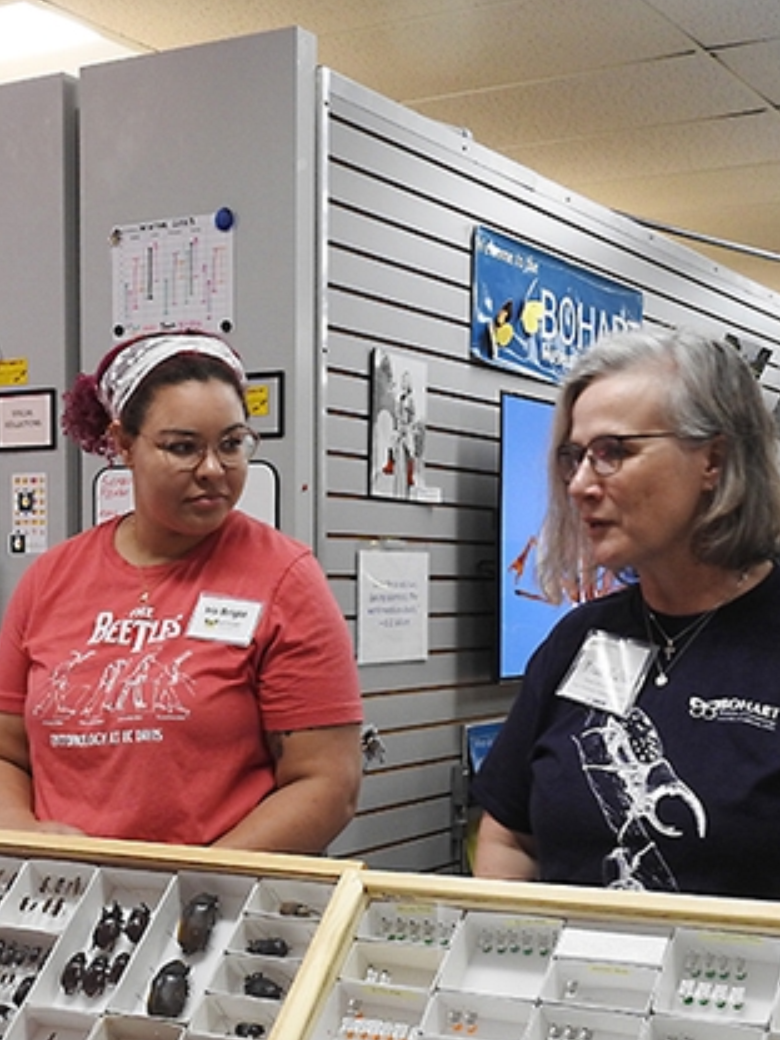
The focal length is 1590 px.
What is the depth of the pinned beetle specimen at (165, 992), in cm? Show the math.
Endpoints: (177, 958), (162, 1018)
Physical size ≈ 6.8 cm
Size in the image = √((177 − 162)² + (1018 − 958)²) = 62 px
Depth = focal length × physical size / size in the image = 1590 × 6.8 / 62 = 174.4 cm
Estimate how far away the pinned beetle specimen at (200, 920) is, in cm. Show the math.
Endpoints: (207, 892), (184, 955)
Physical size ≈ 7.7 cm
Size in the image = √((207 − 184)² + (955 − 892)²) = 67 px
Depth = focal length × physical size / size in the image = 1590 × 7.7 / 67 = 182.7 cm
